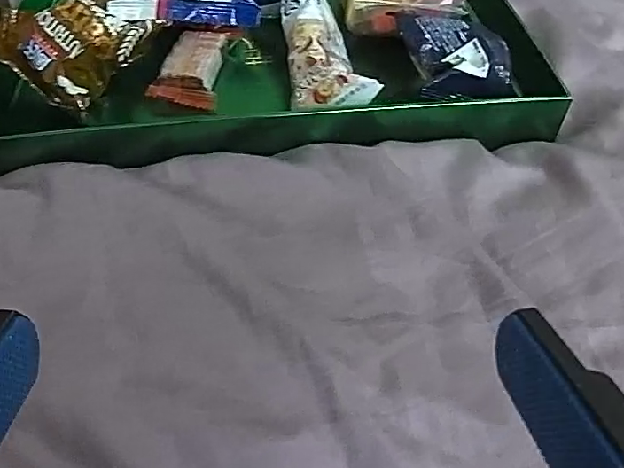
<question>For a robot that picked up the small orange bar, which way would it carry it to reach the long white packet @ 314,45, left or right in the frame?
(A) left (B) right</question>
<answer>(B)</answer>
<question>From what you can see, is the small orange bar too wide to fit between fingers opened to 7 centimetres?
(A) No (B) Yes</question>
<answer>(A)</answer>
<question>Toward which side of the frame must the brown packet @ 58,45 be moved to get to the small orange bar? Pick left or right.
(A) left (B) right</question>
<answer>(B)</answer>
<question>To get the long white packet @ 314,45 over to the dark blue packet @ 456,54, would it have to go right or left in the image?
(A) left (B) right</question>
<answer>(B)</answer>
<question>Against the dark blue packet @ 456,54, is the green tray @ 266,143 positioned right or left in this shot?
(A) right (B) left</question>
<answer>(B)</answer>
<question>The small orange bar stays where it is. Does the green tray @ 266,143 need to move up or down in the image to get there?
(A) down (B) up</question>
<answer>(B)</answer>
